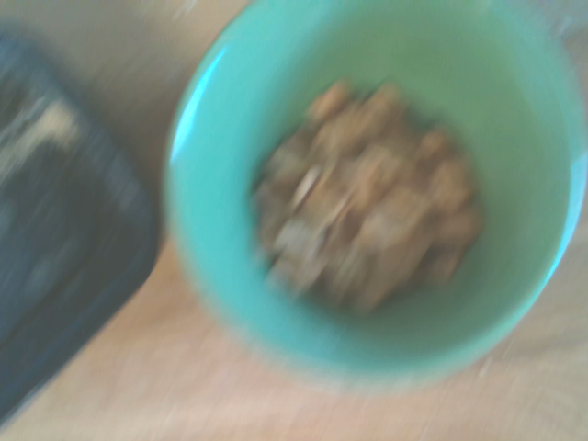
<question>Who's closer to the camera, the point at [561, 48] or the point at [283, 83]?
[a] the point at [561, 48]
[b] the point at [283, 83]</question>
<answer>[b] the point at [283, 83]</answer>
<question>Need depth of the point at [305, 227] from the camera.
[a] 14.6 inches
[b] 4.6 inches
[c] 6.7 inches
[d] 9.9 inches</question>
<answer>[d] 9.9 inches</answer>
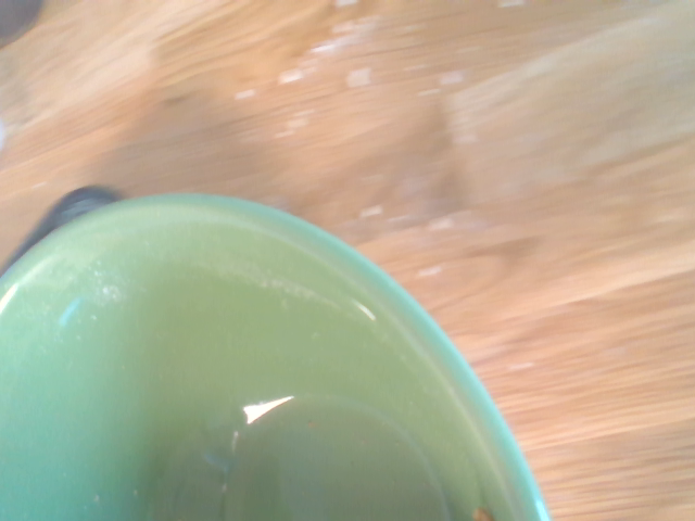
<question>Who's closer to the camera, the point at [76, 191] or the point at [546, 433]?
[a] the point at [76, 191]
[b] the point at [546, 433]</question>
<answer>[b] the point at [546, 433]</answer>
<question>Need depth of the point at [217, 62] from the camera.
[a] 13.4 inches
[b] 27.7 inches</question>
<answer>[a] 13.4 inches</answer>
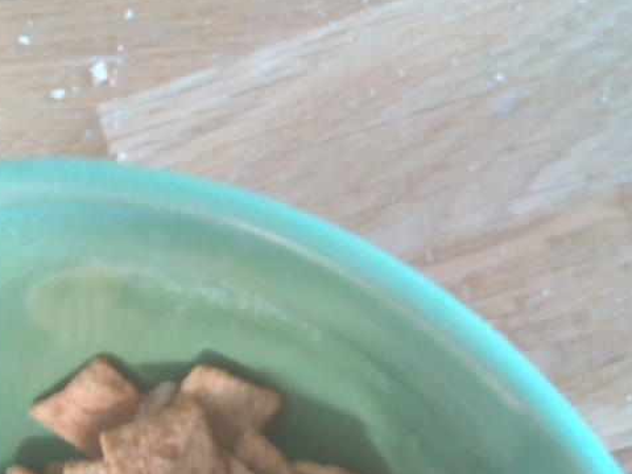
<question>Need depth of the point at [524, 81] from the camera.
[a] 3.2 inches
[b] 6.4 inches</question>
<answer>[b] 6.4 inches</answer>
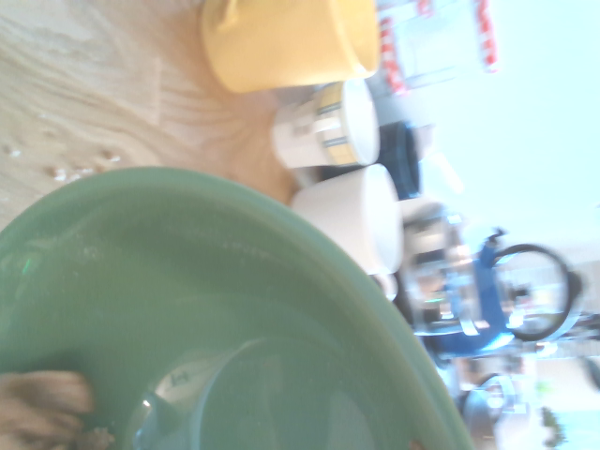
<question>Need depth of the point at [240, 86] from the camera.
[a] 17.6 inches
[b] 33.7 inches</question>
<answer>[a] 17.6 inches</answer>
